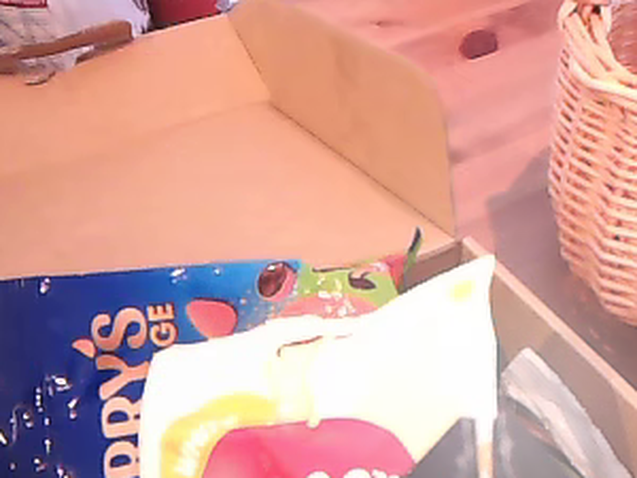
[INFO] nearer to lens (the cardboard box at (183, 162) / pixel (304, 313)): Pixel (304, 313)
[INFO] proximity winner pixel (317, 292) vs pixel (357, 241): Pixel (317, 292)
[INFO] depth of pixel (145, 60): 543 mm
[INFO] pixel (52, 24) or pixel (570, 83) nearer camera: Pixel (570, 83)
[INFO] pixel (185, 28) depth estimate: 550 mm
